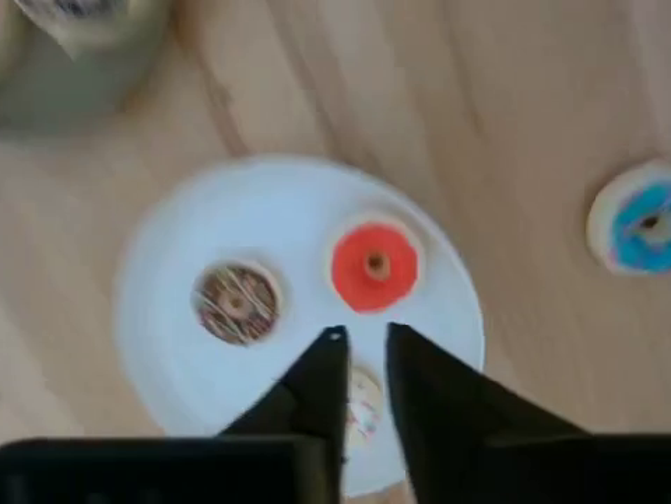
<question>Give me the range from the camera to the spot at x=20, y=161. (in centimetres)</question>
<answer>It's roughly 25.1 centimetres from the lens.</answer>
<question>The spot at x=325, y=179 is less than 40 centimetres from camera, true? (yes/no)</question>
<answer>yes</answer>
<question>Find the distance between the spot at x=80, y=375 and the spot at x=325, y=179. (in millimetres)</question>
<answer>Roughly 216 millimetres in a straight line.</answer>
